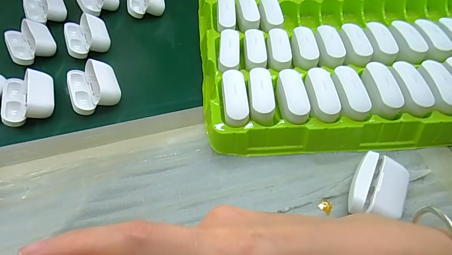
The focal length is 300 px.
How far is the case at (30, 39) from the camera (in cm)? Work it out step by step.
Edge pixels: (8, 50), (50, 32)
Real size ≈ 6.0 cm
Size in pixels = √((50 - 8)² + (50 - 32)²) = 46 px
Depth = focal length · real size / size in pixels = 300 · 6.0 / 46 = 39.1 cm
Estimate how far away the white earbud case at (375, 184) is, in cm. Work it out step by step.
Edge pixels: (385, 155), (372, 213)
Real size ≈ 5.4 cm
Size in pixels = √((385 - 372)² + (213 - 155)²) = 59 px
Depth = focal length · real size / size in pixels = 300 · 5.4 / 59 = 27.5 cm
